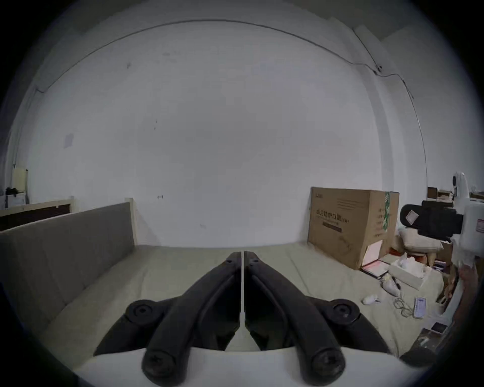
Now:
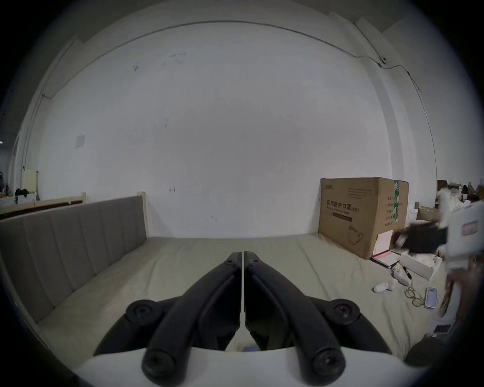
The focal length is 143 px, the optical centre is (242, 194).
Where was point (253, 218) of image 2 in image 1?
[242, 227]
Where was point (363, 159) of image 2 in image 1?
[354, 168]
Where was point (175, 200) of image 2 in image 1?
[163, 207]
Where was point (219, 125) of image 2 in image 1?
[210, 131]
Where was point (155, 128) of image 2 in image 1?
[145, 132]
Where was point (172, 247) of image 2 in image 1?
[161, 255]
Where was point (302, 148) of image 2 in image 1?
[294, 157]
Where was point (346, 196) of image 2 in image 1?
[336, 207]
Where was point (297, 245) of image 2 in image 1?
[287, 254]
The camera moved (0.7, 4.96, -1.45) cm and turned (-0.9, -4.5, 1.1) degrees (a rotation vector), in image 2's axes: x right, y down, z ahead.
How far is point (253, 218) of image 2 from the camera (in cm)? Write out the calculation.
Same point in image 1: (242, 227)
Lens distortion: small
With the camera's turn undone = (242, 227) rotated by (0.9, 4.5, -1.1) degrees = (254, 225)
Parallax in y = 225 - 218 = 7 px, too small to triangulate
Depth: about 112.2 cm
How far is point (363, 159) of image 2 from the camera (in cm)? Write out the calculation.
Same point in image 1: (354, 168)
Lens distortion: too large to triangulate
Depth: about 115.8 cm
